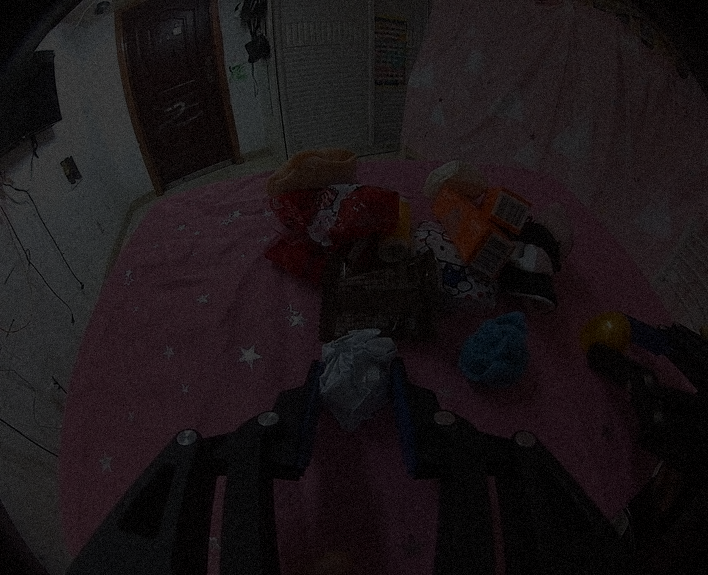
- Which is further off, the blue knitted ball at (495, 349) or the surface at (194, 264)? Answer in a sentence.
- Between the blue knitted ball at (495, 349) and the surface at (194, 264), the more distant from the lens is the surface at (194, 264).
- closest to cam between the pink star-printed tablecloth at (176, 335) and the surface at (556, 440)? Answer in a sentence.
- Depth-wise, of the pink star-printed tablecloth at (176, 335) and the surface at (556, 440), the nearer is the surface at (556, 440).
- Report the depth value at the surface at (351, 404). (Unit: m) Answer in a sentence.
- The range from the camera to the surface at (351, 404) is 0.102 m.
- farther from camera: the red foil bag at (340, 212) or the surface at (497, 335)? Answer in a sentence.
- Between the red foil bag at (340, 212) and the surface at (497, 335), the more distant from the lens is the red foil bag at (340, 212).
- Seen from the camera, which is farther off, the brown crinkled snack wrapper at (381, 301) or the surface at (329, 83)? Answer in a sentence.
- For the brown crinkled snack wrapper at (381, 301) versus the surface at (329, 83), the deeper object is the surface at (329, 83).
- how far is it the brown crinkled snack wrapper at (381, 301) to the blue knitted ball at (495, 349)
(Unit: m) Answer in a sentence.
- The straight-line distance between the brown crinkled snack wrapper at (381, 301) and the blue knitted ball at (495, 349) is 0.058 m.
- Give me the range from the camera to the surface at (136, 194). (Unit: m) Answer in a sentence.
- The range from the camera to the surface at (136, 194) is 1.784 m.
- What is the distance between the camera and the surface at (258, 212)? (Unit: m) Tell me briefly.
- The scene depth at the surface at (258, 212) is 0.223 m.
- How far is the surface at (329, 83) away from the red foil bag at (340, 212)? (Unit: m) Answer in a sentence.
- The estimated distance from the red foil bag at (340, 212) to the surface at (329, 83) is 2.082 m.
